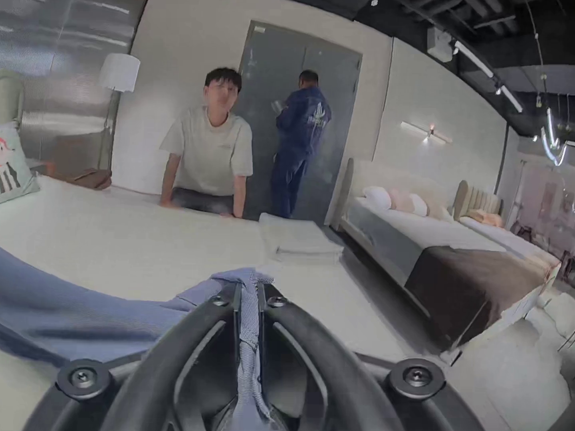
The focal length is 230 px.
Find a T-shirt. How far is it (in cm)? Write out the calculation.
Position in the image: (214, 155)
Endpoints: (163, 139), (252, 161)
Size in the image = sqrt((252 - 163)**2 + (161 - 139)**2) = 92 px
Physical size ~ 49.0 cm
Distance = focal length * physical size / size in the image = 230 * 49.0 / 92 = 122.5 cm
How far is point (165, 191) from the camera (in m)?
1.147
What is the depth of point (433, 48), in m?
2.219
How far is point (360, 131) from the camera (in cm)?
258.1
